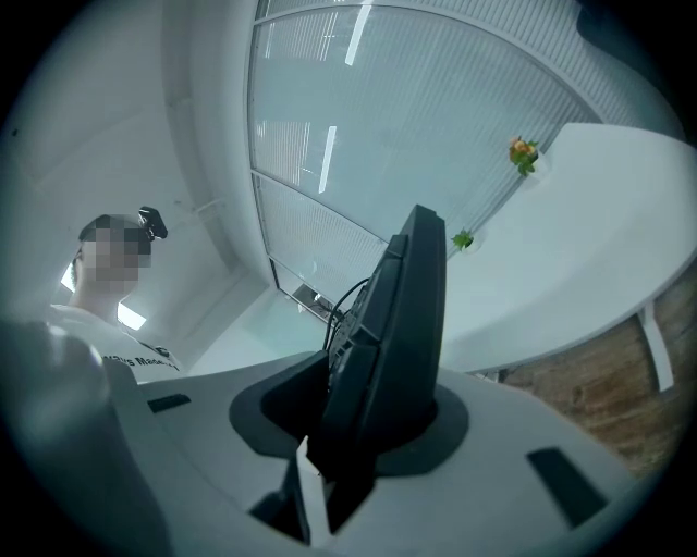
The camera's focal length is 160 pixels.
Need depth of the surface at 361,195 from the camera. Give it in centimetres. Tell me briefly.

Relative to the camera, the surface at 361,195 sits at a depth of 80.3 centimetres.

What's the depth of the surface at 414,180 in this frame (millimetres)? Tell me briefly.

In camera coordinates, the surface at 414,180 has a depth of 635 millimetres.

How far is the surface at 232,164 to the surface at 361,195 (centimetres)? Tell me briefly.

The surface at 361,195 lies at a distance from the surface at 232,164 of about 116.0 centimetres.

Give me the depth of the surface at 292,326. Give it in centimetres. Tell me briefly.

Seen from the camera, the surface at 292,326 lies at a depth of 229.2 centimetres.

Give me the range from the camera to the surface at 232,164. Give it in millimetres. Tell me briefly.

Relative to the camera, the surface at 232,164 sits at a depth of 1030 millimetres.

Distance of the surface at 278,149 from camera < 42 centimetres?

No.

